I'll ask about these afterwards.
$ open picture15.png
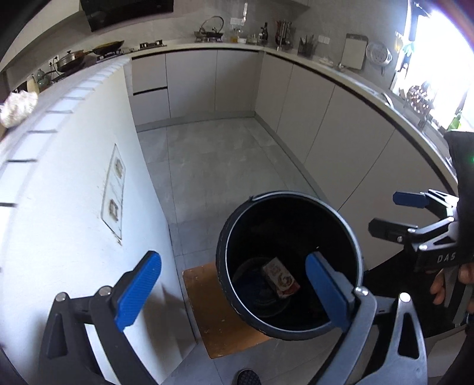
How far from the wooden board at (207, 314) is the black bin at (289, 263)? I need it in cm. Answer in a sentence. The direct distance between the black bin at (289, 263) and the wooden board at (207, 314) works out to 24.6 centimetres.
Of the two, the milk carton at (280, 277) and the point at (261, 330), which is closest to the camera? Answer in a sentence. In the comparison between the milk carton at (280, 277) and the point at (261, 330), the closer to the camera is the point at (261, 330).
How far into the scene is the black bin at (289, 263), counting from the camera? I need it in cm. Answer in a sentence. The camera is separated from the black bin at (289, 263) by 43.7 centimetres.
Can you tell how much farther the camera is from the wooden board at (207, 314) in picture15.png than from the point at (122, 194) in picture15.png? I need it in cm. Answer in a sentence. Relative to the camera, the wooden board at (207, 314) in picture15.png is deeper than the point at (122, 194) in picture15.png by 6.6 centimetres.
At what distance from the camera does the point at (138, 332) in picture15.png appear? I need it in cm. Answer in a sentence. From where the picture was taken, the point at (138, 332) in picture15.png is about 20.3 centimetres away.
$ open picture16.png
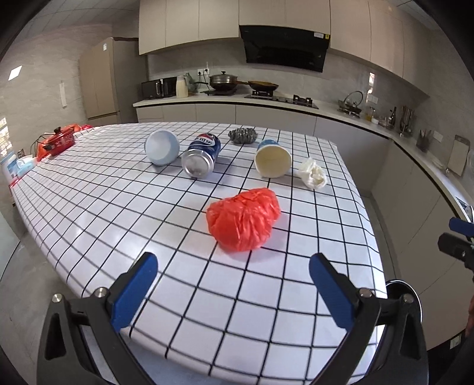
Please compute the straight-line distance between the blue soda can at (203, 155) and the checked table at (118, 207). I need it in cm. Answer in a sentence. From the blue soda can at (203, 155) to the checked table at (118, 207) it is 18.0 centimetres.
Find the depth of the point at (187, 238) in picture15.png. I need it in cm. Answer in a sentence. The point at (187, 238) in picture15.png has a depth from the camera of 95.6 centimetres.
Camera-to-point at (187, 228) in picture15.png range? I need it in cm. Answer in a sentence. The camera is separated from the point at (187, 228) in picture15.png by 99.3 centimetres.
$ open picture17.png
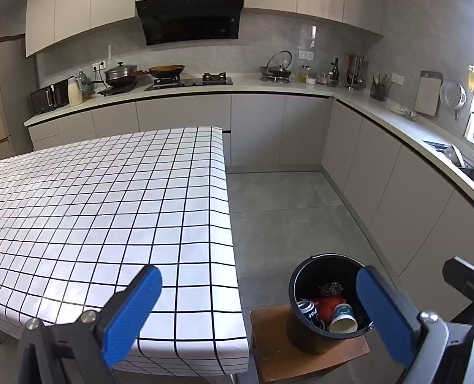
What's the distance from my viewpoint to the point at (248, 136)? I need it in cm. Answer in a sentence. Judging by eye, the point at (248, 136) is 191.4 centimetres from the camera.
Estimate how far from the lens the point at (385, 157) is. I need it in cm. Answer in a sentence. The point at (385, 157) lies at roughly 117.9 centimetres from the camera.
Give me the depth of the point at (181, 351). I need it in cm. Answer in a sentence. From the viewpoint of this photo, the point at (181, 351) is 21.2 centimetres away.
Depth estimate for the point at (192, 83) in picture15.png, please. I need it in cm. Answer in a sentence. From where the picture was taken, the point at (192, 83) in picture15.png is about 131.0 centimetres away.
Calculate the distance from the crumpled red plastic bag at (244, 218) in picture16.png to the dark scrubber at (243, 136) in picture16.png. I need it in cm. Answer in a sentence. The vector from the crumpled red plastic bag at (244, 218) in picture16.png to the dark scrubber at (243, 136) in picture16.png has a length of 31.9 centimetres.
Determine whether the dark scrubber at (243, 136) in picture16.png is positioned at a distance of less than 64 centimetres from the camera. yes
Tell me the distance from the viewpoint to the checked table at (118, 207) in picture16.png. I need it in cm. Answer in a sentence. Measured from the camera, the checked table at (118, 207) in picture16.png is 28.0 centimetres away.
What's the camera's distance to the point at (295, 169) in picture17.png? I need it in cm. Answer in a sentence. The point at (295, 169) in picture17.png has a depth from the camera of 214.9 centimetres.
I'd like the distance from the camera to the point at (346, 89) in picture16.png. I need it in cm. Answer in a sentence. The point at (346, 89) in picture16.png has a depth from the camera of 146.6 centimetres.
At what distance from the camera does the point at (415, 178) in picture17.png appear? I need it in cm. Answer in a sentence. The z-distance from the camera to the point at (415, 178) in picture17.png is 94.4 centimetres.
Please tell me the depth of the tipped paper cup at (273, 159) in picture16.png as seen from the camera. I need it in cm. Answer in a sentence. Looking through the camera, the tipped paper cup at (273, 159) in picture16.png is about 33.3 centimetres away.
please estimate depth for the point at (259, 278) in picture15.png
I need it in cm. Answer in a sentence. The depth of the point at (259, 278) in picture15.png is 43.5 centimetres.
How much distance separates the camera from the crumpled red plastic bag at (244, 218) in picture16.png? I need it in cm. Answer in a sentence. Relative to the camera, the crumpled red plastic bag at (244, 218) in picture16.png sits at a depth of 20.6 centimetres.
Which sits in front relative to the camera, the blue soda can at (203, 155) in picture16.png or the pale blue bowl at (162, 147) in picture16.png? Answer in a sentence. Between the blue soda can at (203, 155) in picture16.png and the pale blue bowl at (162, 147) in picture16.png, the lens is nearest to the blue soda can.
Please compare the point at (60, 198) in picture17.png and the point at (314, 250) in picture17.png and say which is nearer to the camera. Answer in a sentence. For the point at (60, 198) in picture17.png versus the point at (314, 250) in picture17.png, closer to the camera is the point at (60, 198) in picture17.png.
